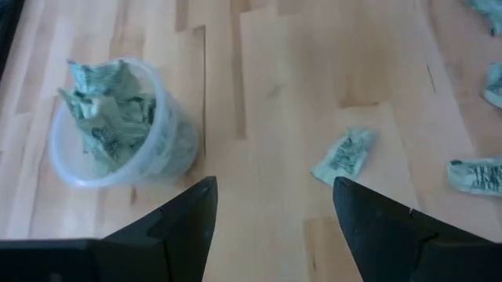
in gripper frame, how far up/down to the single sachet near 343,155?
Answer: 2.5 cm down
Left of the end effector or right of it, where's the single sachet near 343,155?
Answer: Right
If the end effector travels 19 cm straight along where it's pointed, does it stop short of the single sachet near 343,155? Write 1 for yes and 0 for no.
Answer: 0
